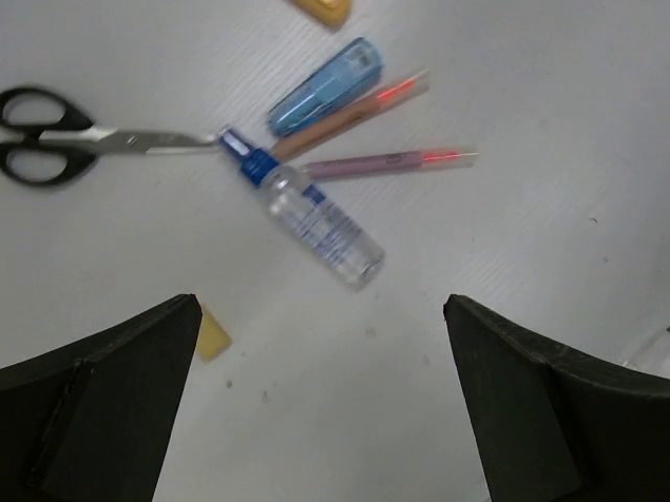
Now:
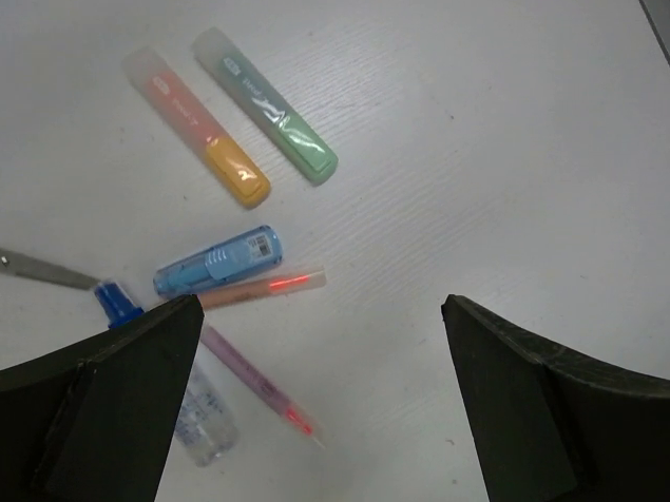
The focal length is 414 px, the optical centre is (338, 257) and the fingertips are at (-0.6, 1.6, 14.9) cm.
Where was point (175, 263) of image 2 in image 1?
[284, 97]
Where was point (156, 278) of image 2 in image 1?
[269, 119]
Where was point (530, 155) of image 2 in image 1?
out of view
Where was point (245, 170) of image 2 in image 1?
out of view
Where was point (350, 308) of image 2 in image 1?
[460, 108]
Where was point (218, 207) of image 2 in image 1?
[307, 34]
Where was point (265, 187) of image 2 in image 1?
[344, 7]
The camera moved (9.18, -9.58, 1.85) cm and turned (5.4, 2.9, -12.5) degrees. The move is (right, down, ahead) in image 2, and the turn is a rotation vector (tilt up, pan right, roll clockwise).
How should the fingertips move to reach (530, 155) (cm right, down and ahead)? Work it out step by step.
Same point in image 1: out of view, so can't triangulate
Estimated depth ≈ 30.7 cm
Right of the camera = (x - centre x) × depth / focal length = (530 - 338) × 30.7 / 414 = 14.2 cm
Down from the camera = (y - centre y) × depth / focal length = (155 - 257) × 30.7 / 414 = -7.6 cm
Offset = (right, down, depth) - fingertips = (14.2, -7.6, 30.7) - (-0.6, 1.6, 14.9) = (14.8, -9.2, 15.8) cm
Would closing now pinch that exact spot? no
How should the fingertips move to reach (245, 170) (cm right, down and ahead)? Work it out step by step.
Same point in image 1: out of view, so can't triangulate
Estimated depth ≈ 26.2 cm
Right of the camera = (x - centre x) × depth / focal length = (245 - 338) × 26.2 / 414 = -5.9 cm
Down from the camera = (y - centre y) × depth / focal length = (170 - 257) × 26.2 / 414 = -5.5 cm
Offset = (right, down, depth) - fingertips = (-5.9, -5.5, 26.2) - (-0.6, 1.6, 14.9) = (-5.3, -7.1, 11.3) cm
Would closing now pinch that exact spot? no
